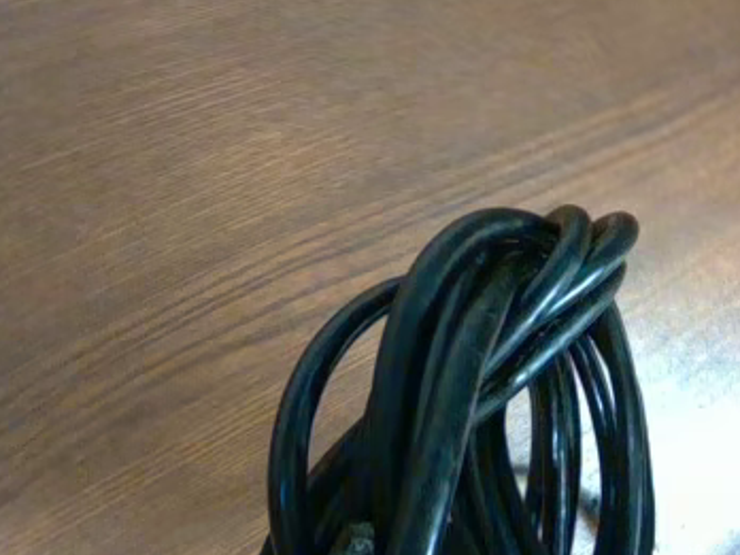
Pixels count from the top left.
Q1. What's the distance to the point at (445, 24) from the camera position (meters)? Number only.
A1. 0.358

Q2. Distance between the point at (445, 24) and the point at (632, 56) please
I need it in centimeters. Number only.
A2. 12.3

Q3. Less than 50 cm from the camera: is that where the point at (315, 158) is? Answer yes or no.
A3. Yes.

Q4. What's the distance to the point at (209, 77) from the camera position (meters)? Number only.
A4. 0.308

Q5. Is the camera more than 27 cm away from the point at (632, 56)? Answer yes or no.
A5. Yes.

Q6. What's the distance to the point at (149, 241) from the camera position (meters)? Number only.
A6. 0.284

